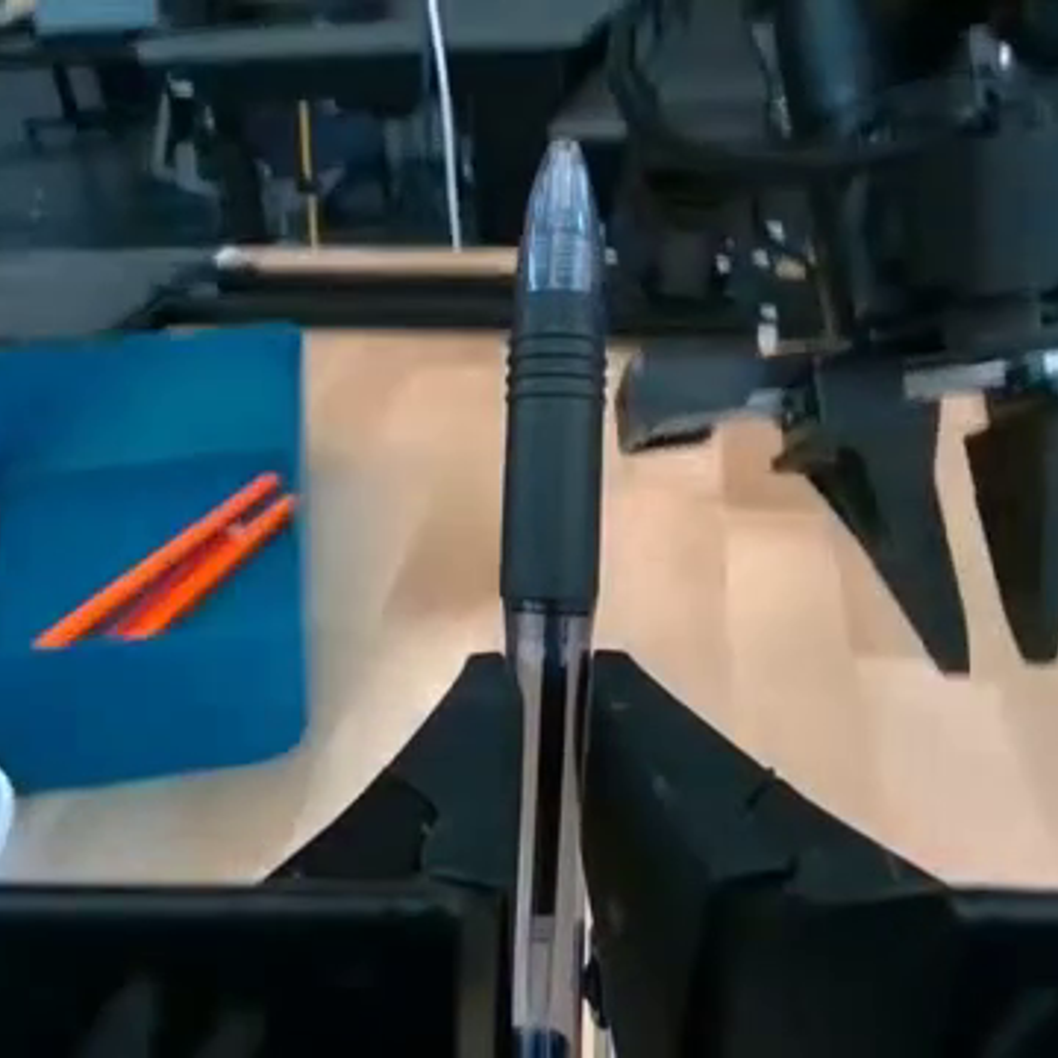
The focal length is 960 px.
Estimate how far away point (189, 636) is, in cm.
29.5
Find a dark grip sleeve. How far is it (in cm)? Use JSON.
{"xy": [553, 362], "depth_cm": 10.6}
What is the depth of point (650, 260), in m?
0.616
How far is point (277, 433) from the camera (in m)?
0.512
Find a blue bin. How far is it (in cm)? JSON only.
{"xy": [104, 436], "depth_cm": 50.9}
